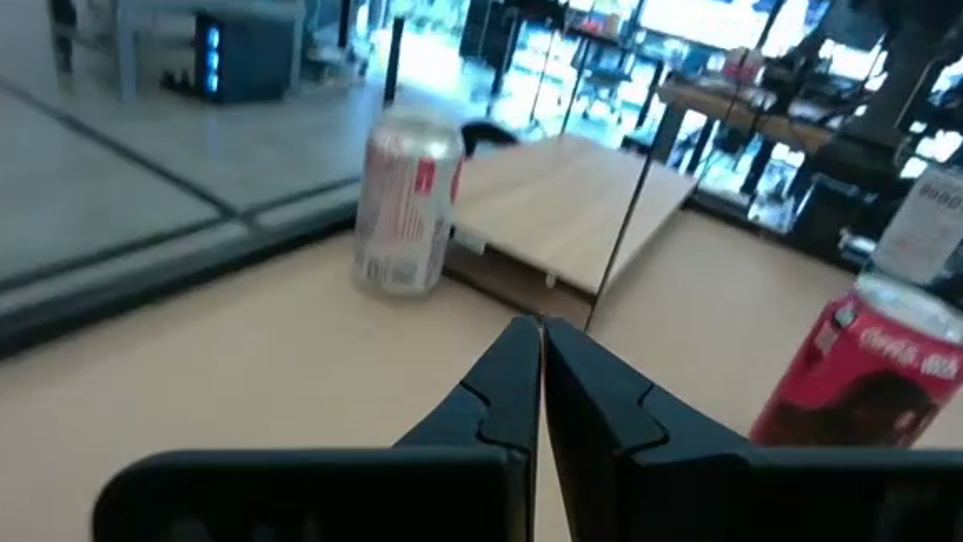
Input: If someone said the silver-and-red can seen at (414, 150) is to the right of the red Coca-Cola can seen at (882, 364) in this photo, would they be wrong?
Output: yes
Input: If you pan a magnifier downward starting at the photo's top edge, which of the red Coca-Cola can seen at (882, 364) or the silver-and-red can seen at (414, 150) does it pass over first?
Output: the silver-and-red can
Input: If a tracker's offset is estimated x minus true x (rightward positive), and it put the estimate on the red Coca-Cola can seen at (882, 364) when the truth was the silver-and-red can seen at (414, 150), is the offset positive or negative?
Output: positive
